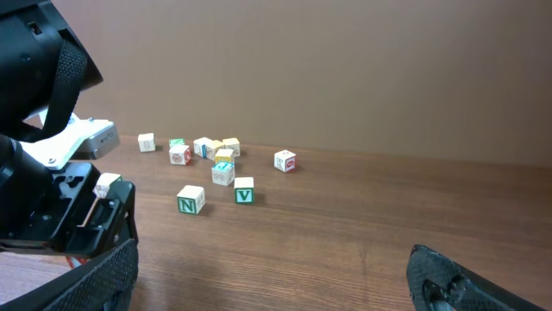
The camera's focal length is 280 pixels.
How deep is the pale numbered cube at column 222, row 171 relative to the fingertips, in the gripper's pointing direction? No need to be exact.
About 35 cm along the axis.

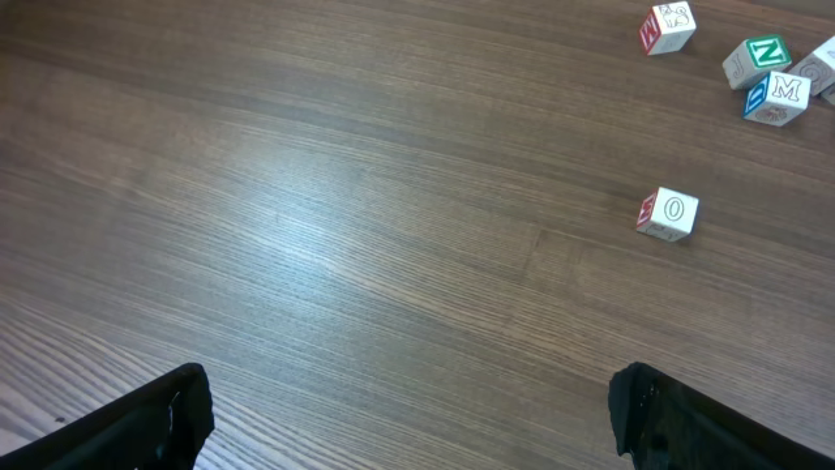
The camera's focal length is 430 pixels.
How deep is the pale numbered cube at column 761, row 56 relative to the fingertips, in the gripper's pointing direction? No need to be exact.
About 33 cm along the axis.

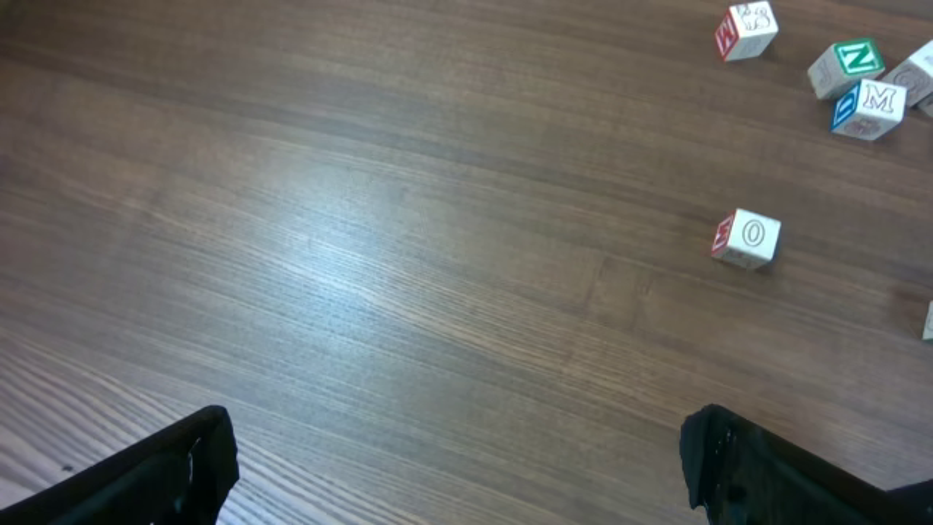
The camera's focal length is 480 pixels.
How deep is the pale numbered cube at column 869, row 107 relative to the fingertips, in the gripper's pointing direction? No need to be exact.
About 29 cm along the axis.

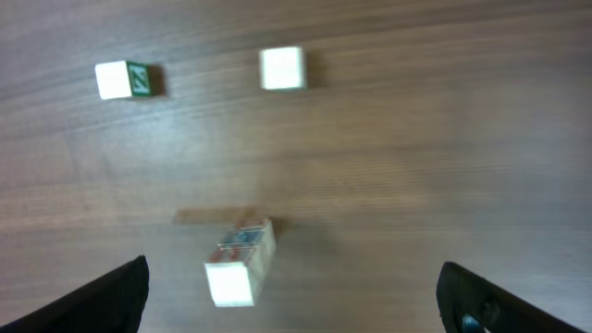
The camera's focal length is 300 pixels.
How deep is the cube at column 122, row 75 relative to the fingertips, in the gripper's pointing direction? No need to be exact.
About 19 cm along the axis.

